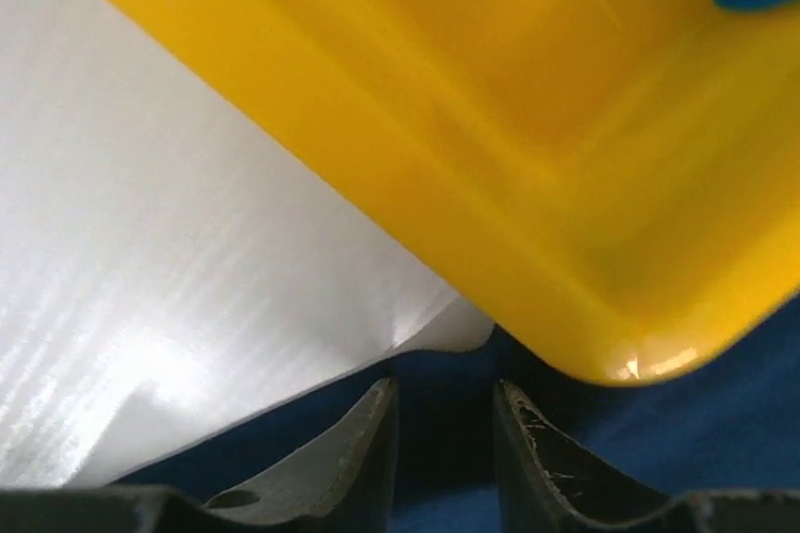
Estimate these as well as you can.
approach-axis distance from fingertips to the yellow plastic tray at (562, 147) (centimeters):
2.4
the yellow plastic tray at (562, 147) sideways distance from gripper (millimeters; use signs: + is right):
26
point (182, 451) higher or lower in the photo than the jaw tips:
lower
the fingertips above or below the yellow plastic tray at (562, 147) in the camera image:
below
